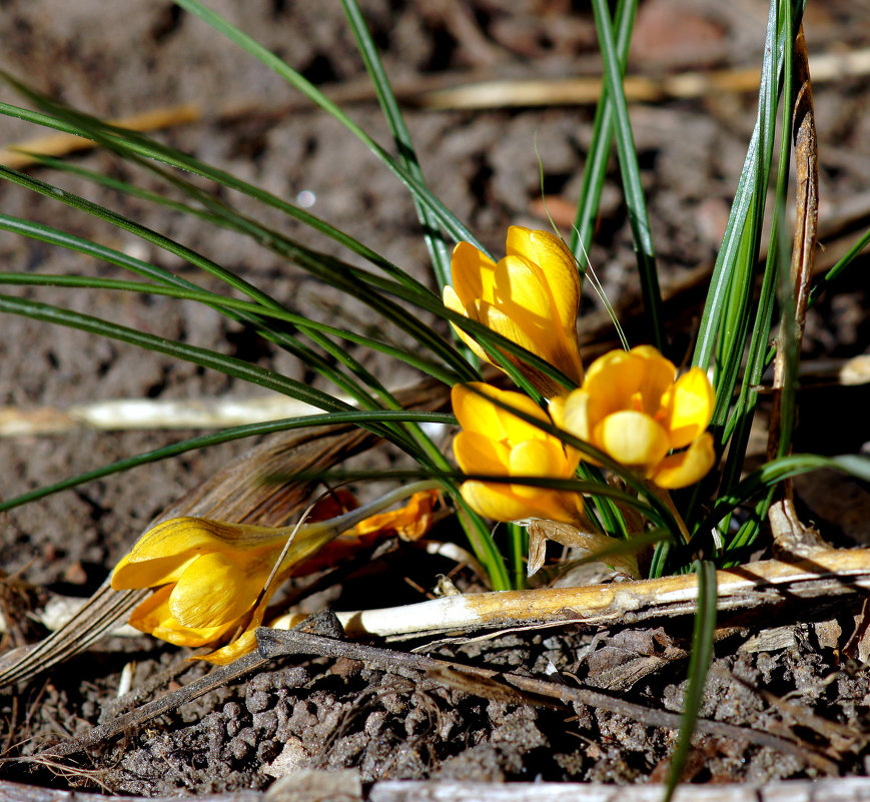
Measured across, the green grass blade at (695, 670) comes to 0.3 centimetres.
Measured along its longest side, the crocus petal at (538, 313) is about 2.9 centimetres.
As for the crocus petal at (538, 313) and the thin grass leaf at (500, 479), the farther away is the crocus petal.
